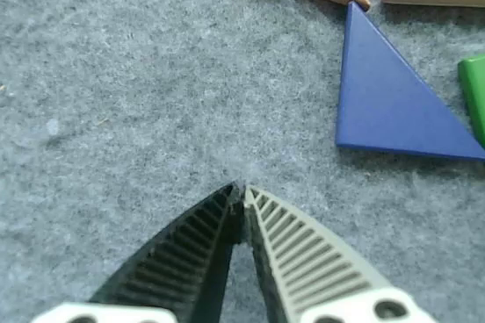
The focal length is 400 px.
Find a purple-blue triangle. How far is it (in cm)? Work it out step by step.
Position in the image: (388, 111)
Opposite edges: (345, 146), (421, 79)
Span in pixels = √((421 − 345)² + (146 − 79)²) = 101 px
Real span ≈ 3.1 cm
Distance = focal length × real span ÷ span in pixels = 400 × 3.1 ÷ 101 = 12.3 cm
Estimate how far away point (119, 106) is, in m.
0.137
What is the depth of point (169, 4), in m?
0.139
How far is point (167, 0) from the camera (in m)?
0.139
